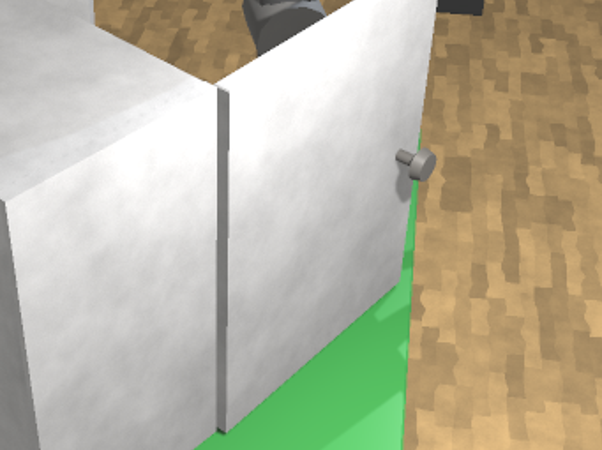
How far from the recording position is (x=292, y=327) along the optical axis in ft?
2.990

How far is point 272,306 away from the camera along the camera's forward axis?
869mm

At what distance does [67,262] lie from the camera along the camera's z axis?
0.668 m

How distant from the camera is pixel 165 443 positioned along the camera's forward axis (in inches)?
33.42

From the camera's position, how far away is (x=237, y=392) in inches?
34.75

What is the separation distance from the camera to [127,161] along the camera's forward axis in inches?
26.37

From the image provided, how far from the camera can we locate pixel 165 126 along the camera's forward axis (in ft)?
2.238

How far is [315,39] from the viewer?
758mm
